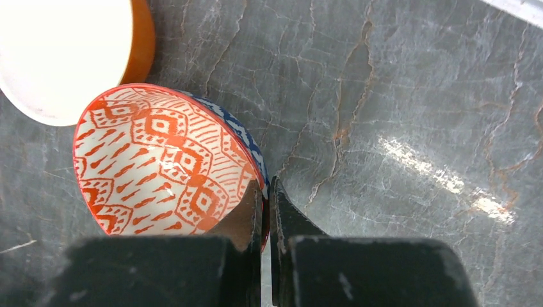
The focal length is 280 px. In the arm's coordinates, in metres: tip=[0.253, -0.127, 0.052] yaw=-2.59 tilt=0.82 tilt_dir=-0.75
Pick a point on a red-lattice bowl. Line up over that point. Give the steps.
Red-lattice bowl: at (160, 166)
Spot straight below the gripper: (285, 172)
Gap right in the image ≈ -0.072 m
Gap up in the image ≈ 0.007 m
Image right, in the arm's axes = (cos(yaw), sin(yaw)) = (cos(-2.59), sin(-2.59)) = (-0.852, -0.524)
Image up, in the arm's axes = (-sin(yaw), cos(yaw)) = (0.524, -0.852)
Move = gap right × image right + gap up × image up = -0.072 × (-0.852, -0.524) + 0.007 × (0.524, -0.852) = (0.065, 0.032) m
Goal = tip + move = (0.253, -0.127) + (0.065, 0.032) = (0.318, -0.095) m
Distance to move = √(0.065² + 0.032²) = 0.072 m
Lined up before moving (within 0.02 m)? 0.072 ≥ 0.02, so no
